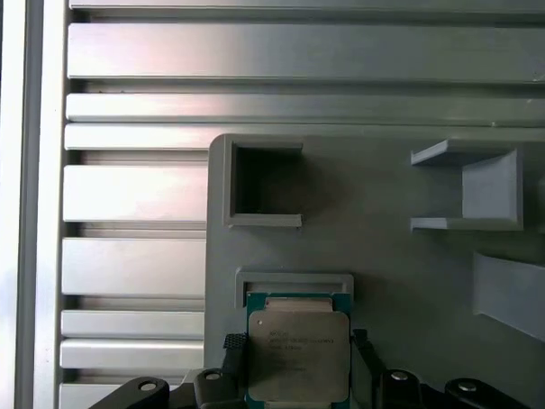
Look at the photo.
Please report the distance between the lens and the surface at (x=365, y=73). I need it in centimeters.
19.6 cm.
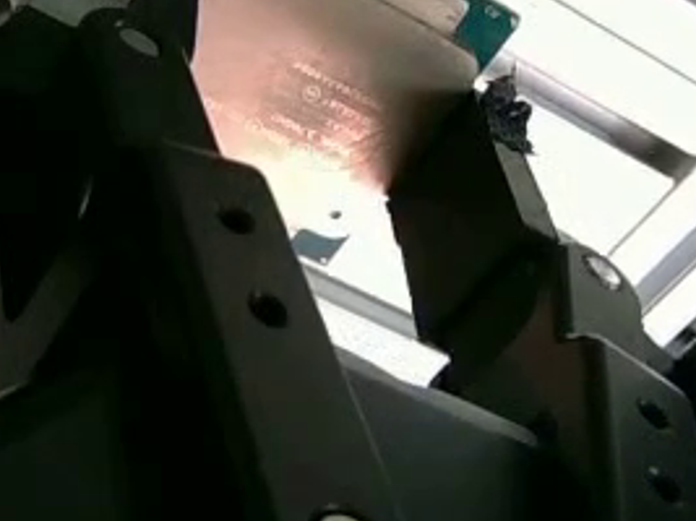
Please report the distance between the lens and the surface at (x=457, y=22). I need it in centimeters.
14.2 cm.
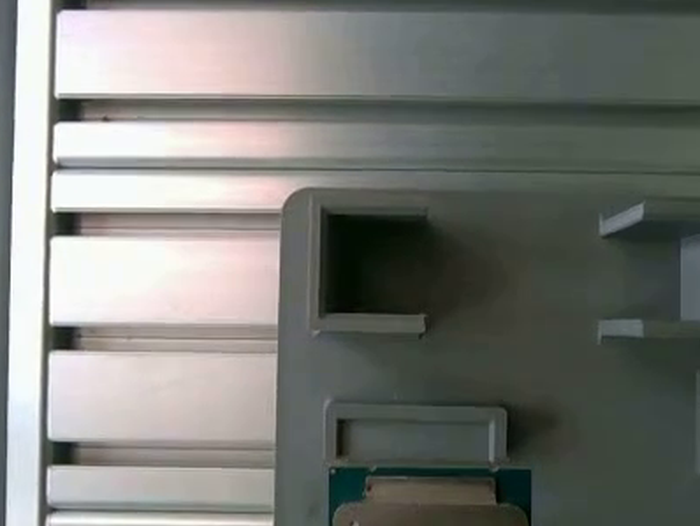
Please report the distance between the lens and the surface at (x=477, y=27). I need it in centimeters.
24.6 cm.
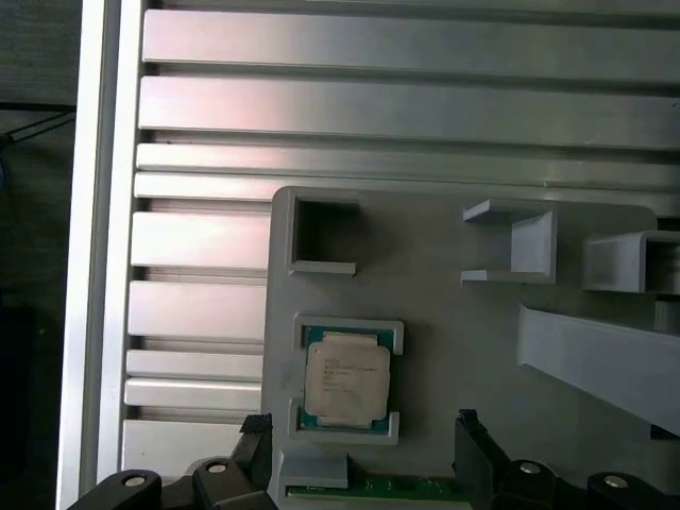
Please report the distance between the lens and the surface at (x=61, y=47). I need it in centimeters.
113.1 cm.
